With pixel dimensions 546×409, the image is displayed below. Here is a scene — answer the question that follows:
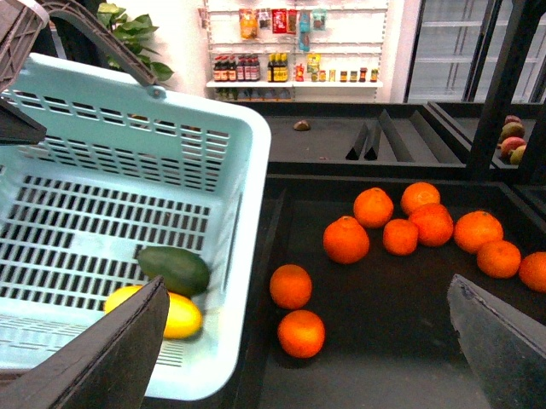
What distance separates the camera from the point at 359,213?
32.96 inches

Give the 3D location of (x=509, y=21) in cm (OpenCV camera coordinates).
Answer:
(52.3, -41.4, 74.6)

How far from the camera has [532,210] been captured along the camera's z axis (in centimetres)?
82.1

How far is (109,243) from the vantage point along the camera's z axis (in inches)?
18.30

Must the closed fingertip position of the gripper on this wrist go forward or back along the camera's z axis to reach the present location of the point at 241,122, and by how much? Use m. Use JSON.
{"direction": "forward", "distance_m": 0.259}

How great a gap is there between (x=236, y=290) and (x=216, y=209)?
237mm

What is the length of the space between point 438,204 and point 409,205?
69 millimetres

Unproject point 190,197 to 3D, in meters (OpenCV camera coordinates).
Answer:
(-0.124, -0.017, 0.509)

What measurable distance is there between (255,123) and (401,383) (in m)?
0.440

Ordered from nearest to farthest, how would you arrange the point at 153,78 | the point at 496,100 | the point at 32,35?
the point at 32,35, the point at 153,78, the point at 496,100

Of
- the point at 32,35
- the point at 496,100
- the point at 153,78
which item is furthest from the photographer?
the point at 496,100

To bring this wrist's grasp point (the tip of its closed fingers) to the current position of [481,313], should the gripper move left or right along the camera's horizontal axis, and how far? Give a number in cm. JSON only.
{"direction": "right", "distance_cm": 4.5}

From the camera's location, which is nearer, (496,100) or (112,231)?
(112,231)

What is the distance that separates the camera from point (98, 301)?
1.393 feet

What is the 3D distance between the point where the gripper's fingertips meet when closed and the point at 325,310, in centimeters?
55.6

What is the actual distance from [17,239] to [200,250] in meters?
0.239

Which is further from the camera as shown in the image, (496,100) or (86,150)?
(496,100)

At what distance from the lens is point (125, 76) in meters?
0.346

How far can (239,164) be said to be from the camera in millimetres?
420

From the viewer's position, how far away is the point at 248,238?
1.029ft

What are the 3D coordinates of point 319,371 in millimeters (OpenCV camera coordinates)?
(72, 255, 528)

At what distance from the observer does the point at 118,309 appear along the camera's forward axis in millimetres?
80

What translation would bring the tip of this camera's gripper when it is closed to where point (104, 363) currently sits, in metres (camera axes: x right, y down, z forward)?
(-0.042, 0.009, -0.033)

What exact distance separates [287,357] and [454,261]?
1.412ft

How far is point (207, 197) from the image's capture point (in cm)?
51.3

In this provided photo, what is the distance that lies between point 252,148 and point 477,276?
59.7 cm

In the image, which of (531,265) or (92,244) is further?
(531,265)
